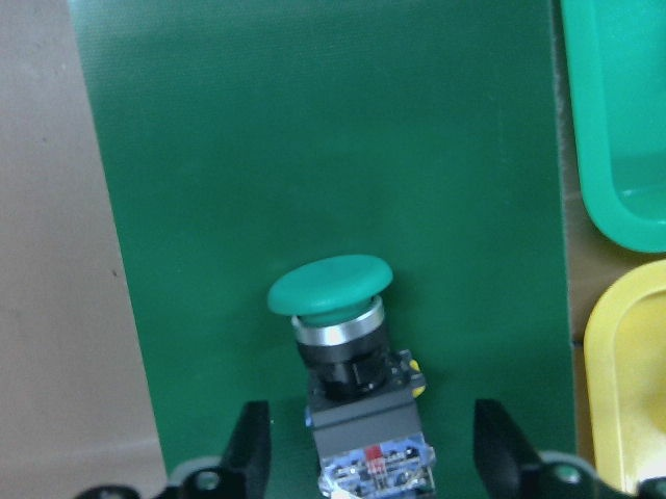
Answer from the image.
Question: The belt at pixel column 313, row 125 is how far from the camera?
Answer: 15.3 centimetres

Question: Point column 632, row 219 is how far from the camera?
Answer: 20.8 centimetres

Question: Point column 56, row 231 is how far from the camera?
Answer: 22.1 centimetres

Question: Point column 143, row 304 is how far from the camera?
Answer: 15.7 centimetres

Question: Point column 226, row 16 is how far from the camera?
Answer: 14.6 centimetres

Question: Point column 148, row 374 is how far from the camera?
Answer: 16.1 centimetres

